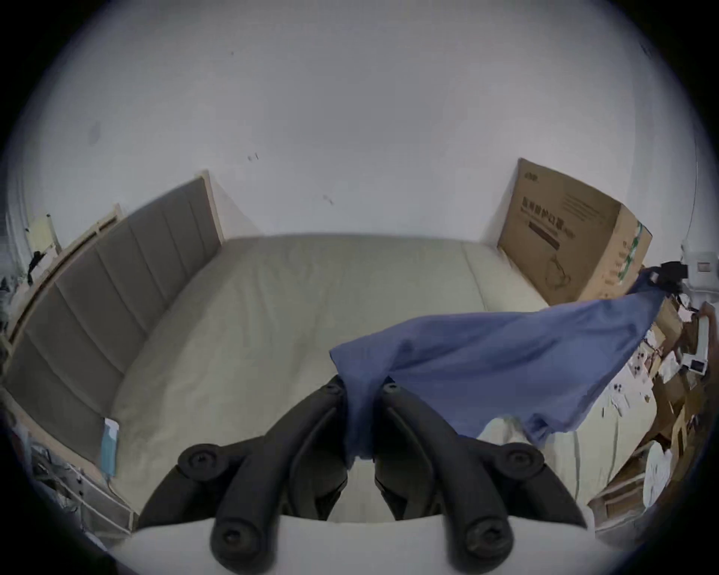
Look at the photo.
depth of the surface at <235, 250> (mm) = 876
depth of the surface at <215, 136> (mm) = 658
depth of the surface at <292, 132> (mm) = 704
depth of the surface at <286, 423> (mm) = 66
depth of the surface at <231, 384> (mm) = 400
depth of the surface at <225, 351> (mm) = 467
